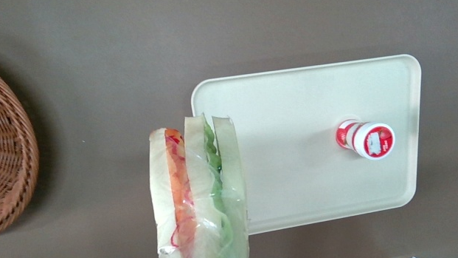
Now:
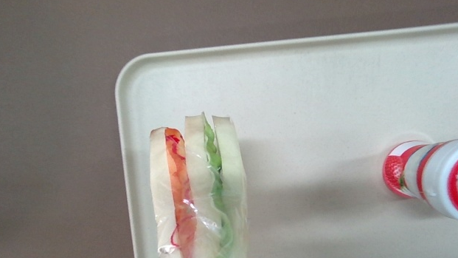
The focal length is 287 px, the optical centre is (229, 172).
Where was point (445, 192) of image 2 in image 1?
[363, 147]
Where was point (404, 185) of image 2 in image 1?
[346, 144]
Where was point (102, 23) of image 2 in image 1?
[176, 59]
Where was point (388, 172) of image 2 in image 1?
[338, 137]
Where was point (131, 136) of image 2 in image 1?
hidden
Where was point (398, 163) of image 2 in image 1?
[343, 132]
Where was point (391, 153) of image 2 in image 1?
[339, 127]
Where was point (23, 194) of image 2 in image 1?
[131, 167]
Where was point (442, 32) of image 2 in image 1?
[363, 62]
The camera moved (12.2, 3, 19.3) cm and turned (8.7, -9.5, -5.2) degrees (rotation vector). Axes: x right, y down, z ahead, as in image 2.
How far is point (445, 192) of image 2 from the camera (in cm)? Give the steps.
Match in image 1: (363, 147)
Lens distortion: small
Without the rotation = (363, 147) rotated by (-8.7, 9.5, 5.2) degrees = (427, 206)
Shift in x = 427 - 445 = -18 px
Pixels from centre = 427 - 229 = 198 px
Depth = (focal length × move right - pixels from centre × move ahead) / shift = (287 × 12.2 - 198 × 19.3) / (-18) = (3501.4 - 3821.4) / (-18) = -320 / (-18) = 17.8 cm
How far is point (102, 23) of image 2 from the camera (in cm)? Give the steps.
Match in image 1: (176, 59)
Lens distortion: small
Without the rotation = (176, 59) rotated by (-8.7, 9.5, 5.2) degrees = (233, 106)
Shift in x = 233 - 102 = 131 px
Pixels from centre = 233 - 229 = 4 px
Depth = (focal length × move right - pixels from centre × move ahead) / shift = (287 × 12.2 - 4 × 19.3) / 131 = (3501.4 - 77.2) / 131 = 3424.2 / 131 = 26.1 cm
